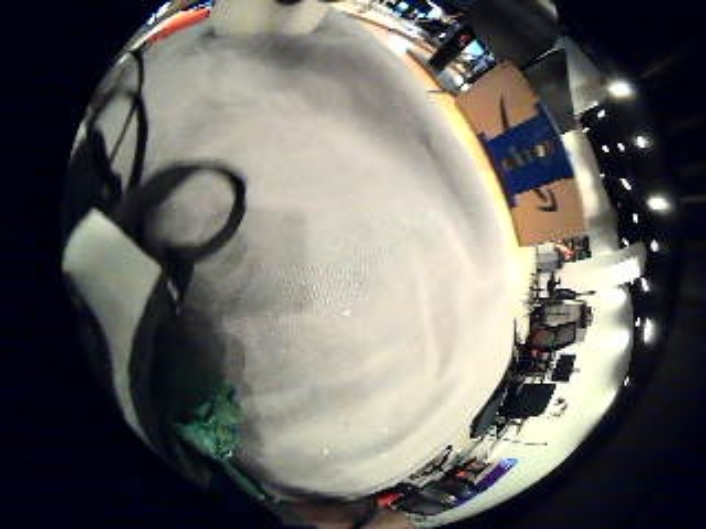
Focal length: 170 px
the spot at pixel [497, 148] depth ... 0.200 m
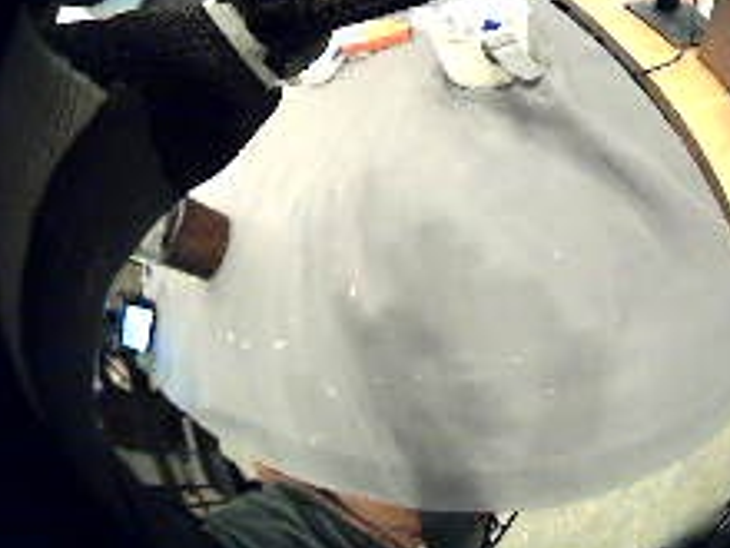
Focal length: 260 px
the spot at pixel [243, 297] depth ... 0.302 m
